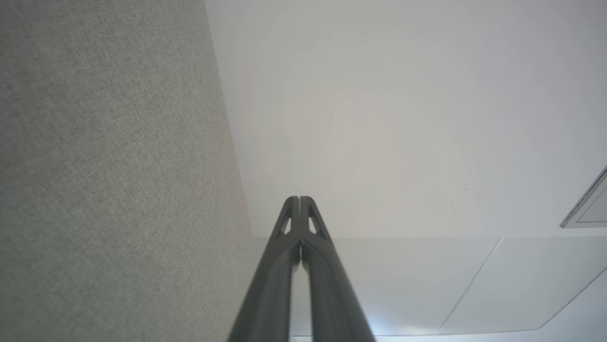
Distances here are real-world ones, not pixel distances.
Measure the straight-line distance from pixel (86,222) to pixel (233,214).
Pixel (233,214) lies at a distance from pixel (86,222) of about 27.3 centimeters.
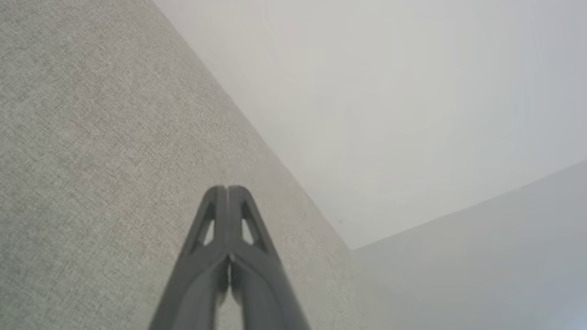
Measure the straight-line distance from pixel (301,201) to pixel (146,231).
Pixel (146,231) lies at a distance from pixel (301,201) of about 29.0 centimeters.
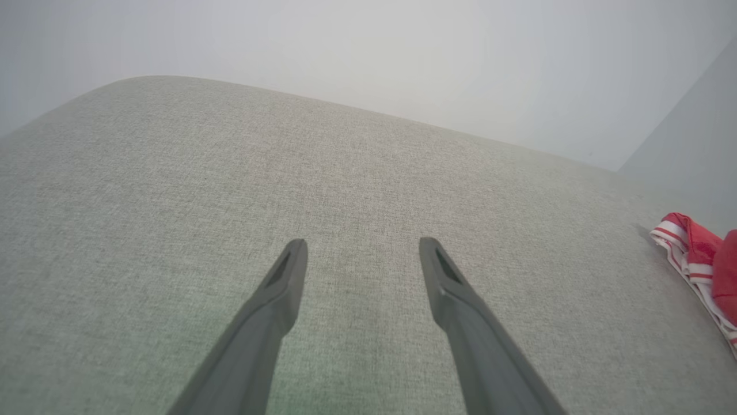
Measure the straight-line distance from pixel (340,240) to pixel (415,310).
Pixel (415,310) lies at a distance from pixel (340,240) of about 6.6 centimeters.
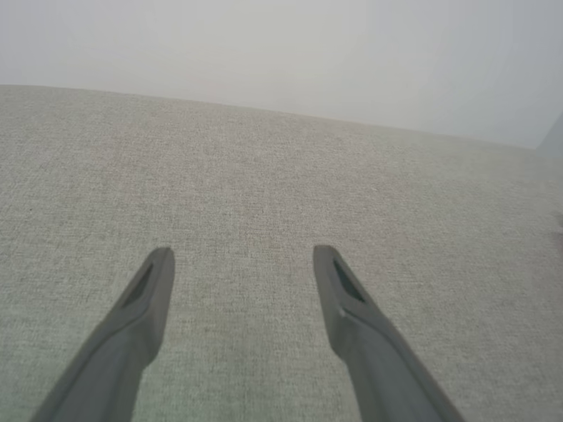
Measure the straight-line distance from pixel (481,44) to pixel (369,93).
Pixel (369,93) lies at a distance from pixel (481,44) of about 19.5 centimeters.
